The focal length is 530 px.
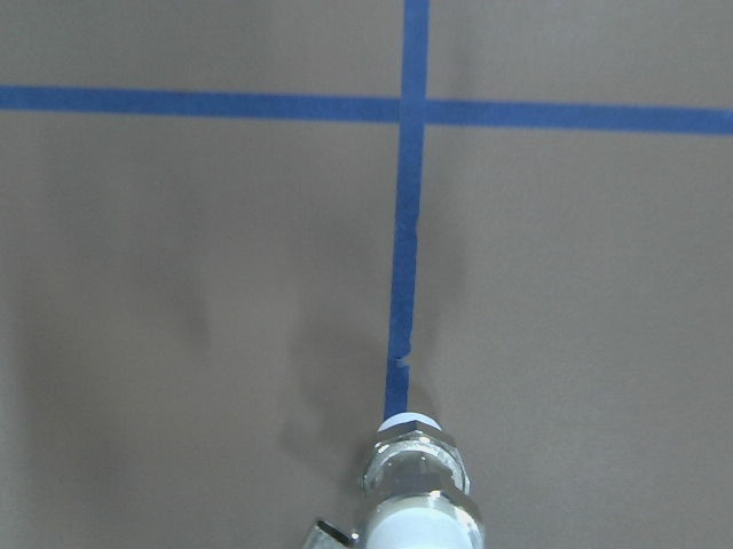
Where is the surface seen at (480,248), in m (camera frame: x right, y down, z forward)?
(0.048, -0.012, 0.223)

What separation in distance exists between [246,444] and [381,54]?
17.9cm

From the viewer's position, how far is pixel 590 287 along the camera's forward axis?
22.3cm

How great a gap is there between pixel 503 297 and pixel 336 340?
0.074 meters

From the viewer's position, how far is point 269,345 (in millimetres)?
235

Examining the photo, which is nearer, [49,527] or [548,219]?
[548,219]

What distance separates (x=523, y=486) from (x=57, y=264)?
22.9 cm

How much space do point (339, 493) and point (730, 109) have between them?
229mm

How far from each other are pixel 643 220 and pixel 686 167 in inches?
1.04

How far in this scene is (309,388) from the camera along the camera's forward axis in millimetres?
236

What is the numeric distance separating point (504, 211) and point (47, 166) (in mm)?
196

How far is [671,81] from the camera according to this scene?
0.688 feet

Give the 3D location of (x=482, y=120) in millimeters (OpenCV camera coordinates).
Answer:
(47, -64, 216)

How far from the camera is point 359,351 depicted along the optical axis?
23.3 cm

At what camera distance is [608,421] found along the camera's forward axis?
0.231 m

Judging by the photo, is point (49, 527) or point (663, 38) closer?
point (663, 38)

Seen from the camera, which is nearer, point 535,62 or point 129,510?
point 535,62

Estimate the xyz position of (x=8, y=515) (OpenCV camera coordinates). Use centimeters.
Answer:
(-16.9, 11.3, 24.9)

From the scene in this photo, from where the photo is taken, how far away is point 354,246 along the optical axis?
0.226 metres

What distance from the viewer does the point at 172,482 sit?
0.806 ft

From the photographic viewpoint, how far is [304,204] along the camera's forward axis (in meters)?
0.225
